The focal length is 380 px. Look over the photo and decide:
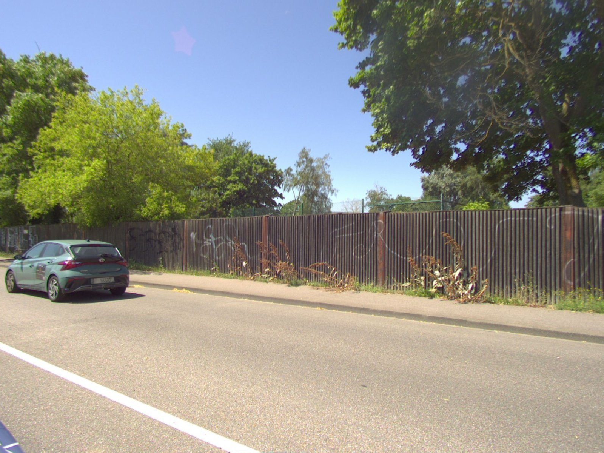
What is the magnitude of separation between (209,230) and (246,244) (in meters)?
1.87

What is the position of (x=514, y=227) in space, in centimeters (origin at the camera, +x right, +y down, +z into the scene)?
(469, 2, 866)

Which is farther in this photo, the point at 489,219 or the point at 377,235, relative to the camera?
the point at 377,235

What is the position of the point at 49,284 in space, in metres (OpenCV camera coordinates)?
(-5.98, 1.33, 8.55)

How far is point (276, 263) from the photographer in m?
12.1

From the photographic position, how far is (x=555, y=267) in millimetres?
8280

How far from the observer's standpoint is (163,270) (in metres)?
14.8

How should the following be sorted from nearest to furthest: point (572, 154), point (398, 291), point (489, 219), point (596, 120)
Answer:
point (489, 219) → point (398, 291) → point (596, 120) → point (572, 154)

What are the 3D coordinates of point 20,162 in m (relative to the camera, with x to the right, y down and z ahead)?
(-16.41, -3.59, 20.96)

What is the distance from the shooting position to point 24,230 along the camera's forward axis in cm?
2261

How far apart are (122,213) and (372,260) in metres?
12.5

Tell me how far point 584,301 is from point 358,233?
5040 millimetres

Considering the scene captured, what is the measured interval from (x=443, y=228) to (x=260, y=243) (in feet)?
17.8

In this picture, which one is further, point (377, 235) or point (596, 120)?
point (596, 120)

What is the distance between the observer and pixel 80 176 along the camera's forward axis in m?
14.9

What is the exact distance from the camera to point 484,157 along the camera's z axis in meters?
16.4

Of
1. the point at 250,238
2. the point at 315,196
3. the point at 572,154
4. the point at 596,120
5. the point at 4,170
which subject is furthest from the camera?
the point at 315,196

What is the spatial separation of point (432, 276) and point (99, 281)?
23.9 feet

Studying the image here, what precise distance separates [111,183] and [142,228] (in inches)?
92.2

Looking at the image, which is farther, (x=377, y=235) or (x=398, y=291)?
(x=377, y=235)

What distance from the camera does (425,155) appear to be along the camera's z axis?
1720 centimetres

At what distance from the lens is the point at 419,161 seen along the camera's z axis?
56.5 feet

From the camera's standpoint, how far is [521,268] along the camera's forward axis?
8590 millimetres
